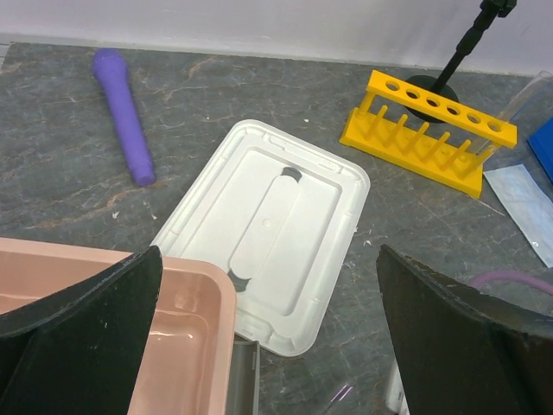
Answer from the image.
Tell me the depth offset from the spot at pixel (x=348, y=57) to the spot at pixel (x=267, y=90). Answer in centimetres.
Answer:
Approximately -10.3cm.
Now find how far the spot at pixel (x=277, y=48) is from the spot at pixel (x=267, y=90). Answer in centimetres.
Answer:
Roughly 12.0cm.
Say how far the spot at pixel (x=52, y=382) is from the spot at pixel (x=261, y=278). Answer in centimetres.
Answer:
38.4cm
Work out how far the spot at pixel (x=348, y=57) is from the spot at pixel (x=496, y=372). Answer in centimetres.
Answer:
About 74.3cm, straight-line.
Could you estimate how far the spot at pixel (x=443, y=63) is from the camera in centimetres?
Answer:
Close to 77.2cm.
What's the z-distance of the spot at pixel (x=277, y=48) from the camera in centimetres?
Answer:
Close to 69.5cm.
